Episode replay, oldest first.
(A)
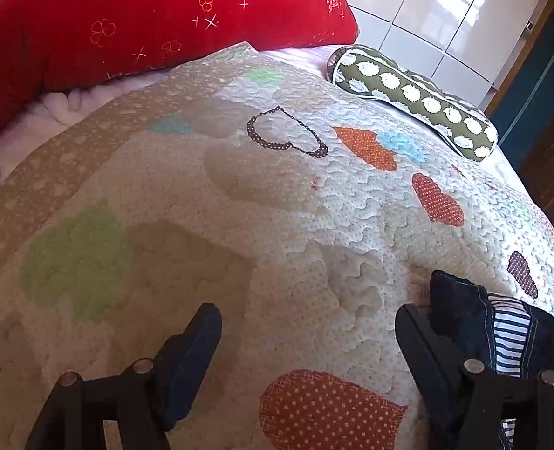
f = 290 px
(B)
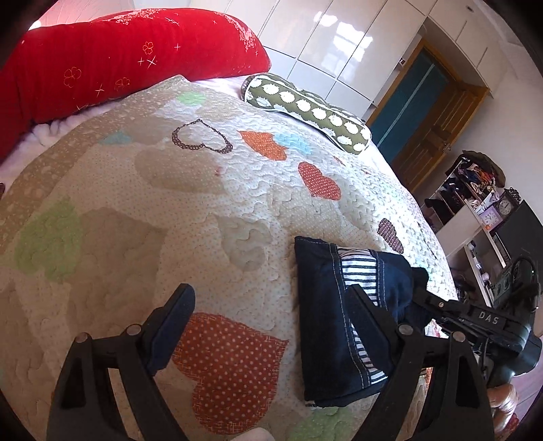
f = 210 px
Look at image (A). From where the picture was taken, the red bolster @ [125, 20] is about 255 millimeters away.
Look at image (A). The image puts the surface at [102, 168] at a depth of 209 millimeters.
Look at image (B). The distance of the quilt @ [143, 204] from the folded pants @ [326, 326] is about 197 millimeters.
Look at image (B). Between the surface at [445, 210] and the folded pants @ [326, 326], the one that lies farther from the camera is the surface at [445, 210].
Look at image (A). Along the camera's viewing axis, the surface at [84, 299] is 139 millimeters out.
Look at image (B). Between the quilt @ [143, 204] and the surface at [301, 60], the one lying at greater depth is the surface at [301, 60].
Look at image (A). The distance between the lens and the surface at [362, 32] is 1570 millimeters.
